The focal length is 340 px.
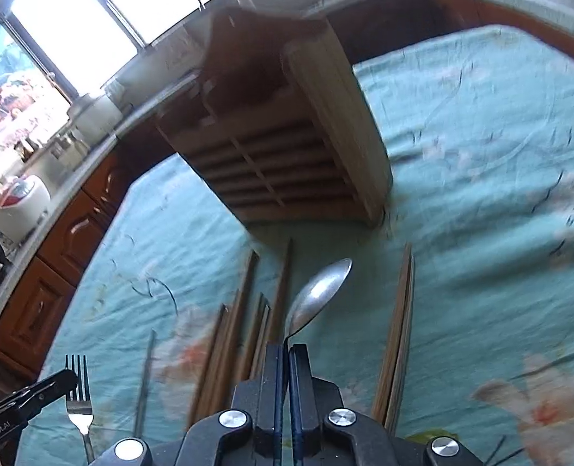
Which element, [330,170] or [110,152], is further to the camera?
[110,152]

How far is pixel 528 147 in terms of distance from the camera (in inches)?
8.17

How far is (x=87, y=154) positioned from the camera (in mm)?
1600

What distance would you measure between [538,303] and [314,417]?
0.142 meters

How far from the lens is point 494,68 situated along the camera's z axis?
0.305 metres

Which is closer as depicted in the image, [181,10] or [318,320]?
[318,320]

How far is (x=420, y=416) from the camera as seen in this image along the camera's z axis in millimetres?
136

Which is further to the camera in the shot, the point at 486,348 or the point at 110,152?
the point at 110,152

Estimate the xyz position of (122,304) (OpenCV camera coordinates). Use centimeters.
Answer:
(-19.4, 8.1, 35.6)

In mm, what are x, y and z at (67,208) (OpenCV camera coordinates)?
(-839, -115, 1089)

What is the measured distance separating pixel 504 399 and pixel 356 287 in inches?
4.63

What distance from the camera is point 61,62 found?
176.4 cm

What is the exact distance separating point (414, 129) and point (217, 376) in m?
0.277

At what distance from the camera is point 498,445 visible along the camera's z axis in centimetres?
10.5

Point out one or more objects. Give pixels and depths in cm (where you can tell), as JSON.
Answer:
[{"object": "spoon", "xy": [318, 292], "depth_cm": 12.2}, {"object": "fork", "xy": [79, 396]}, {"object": "chopsticks", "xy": [235, 324], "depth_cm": 24.0}]

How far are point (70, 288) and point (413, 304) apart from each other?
3.923 ft

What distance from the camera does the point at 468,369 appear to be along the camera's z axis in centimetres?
13.9

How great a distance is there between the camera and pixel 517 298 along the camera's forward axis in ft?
0.485
